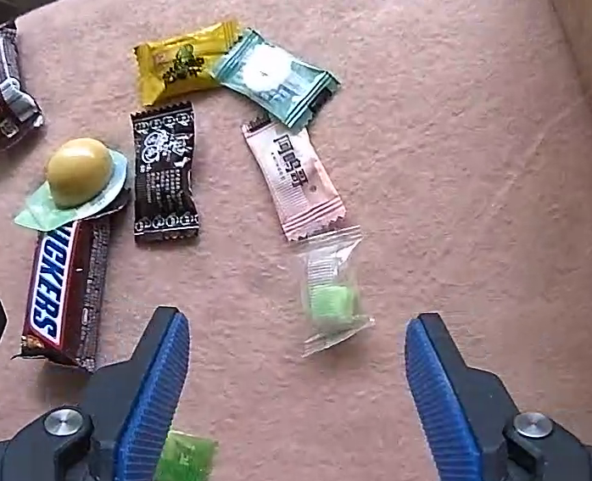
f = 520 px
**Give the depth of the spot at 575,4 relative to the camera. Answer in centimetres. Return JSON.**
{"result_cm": 13.0}

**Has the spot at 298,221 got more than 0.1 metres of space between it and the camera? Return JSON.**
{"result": true}

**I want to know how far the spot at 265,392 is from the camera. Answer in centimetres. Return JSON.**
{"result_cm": 17.3}

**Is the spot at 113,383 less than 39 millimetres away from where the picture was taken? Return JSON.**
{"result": false}

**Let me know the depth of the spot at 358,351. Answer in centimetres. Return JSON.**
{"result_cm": 16.7}

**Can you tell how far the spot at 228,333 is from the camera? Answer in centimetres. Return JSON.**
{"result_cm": 18.0}

